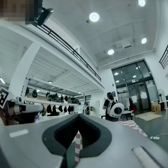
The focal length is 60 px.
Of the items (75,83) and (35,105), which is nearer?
(35,105)

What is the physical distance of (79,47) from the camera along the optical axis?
3.68 meters

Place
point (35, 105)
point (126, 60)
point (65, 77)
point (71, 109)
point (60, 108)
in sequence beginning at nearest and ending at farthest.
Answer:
1. point (35, 105)
2. point (60, 108)
3. point (71, 109)
4. point (65, 77)
5. point (126, 60)

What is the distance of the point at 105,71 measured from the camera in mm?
5589

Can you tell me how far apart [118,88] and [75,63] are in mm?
4342

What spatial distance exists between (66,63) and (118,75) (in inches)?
197.54

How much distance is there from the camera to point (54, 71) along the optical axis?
2.46m

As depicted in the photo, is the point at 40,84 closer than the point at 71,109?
Yes

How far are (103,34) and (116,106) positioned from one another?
4.59 meters

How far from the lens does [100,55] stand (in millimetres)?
5035

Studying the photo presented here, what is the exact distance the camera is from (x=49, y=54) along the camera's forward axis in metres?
1.38

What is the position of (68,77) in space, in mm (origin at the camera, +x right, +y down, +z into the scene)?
(-813, -373, 3006)

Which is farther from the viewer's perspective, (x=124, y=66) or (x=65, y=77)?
(x=124, y=66)

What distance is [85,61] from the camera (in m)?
3.44

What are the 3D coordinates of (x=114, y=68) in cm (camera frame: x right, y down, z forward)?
(305.0, -152.6, 537.3)

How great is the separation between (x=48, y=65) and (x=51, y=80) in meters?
1.35

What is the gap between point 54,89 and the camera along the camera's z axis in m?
1.58

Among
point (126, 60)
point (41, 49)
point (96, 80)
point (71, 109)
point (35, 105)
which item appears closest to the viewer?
point (35, 105)

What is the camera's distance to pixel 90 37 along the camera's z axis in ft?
11.42

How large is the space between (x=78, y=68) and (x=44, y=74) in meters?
1.83

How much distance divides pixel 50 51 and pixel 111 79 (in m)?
5.03

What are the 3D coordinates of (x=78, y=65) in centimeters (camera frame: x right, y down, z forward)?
(-22.6, -74.3, 227.3)

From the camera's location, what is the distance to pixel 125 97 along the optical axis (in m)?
4.00
